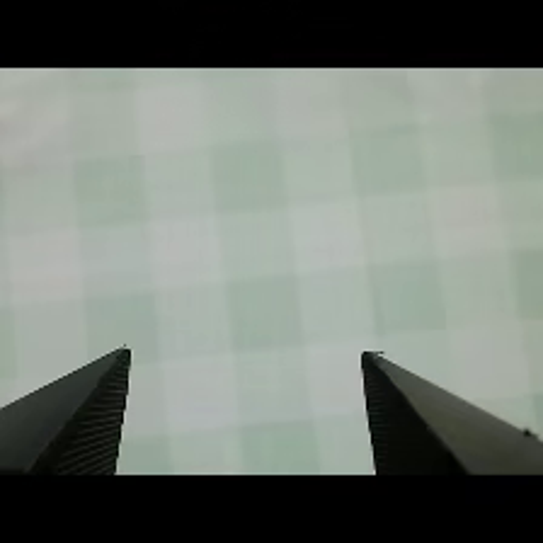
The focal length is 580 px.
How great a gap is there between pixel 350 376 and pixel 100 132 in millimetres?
198

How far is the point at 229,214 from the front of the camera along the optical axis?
0.330 meters

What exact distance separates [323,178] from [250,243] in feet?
0.184

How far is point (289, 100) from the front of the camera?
337 millimetres

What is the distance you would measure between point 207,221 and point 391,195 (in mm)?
105

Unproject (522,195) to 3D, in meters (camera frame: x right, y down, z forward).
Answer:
(0.152, -0.048, 0.328)

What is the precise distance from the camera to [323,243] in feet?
1.073

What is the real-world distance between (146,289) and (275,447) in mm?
111

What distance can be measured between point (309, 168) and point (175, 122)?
0.267 feet

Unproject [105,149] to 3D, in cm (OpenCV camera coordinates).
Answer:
(-8.5, -7.6, 33.5)

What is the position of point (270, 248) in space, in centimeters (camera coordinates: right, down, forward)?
(1.0, -1.8, 32.7)

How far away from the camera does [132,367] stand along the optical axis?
31.9cm

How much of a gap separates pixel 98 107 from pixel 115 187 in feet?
0.161

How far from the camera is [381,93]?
1.104ft

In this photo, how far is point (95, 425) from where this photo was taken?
10.1 centimetres

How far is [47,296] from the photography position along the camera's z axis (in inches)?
12.82

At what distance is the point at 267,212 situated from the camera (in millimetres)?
330

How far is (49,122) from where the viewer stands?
338 millimetres
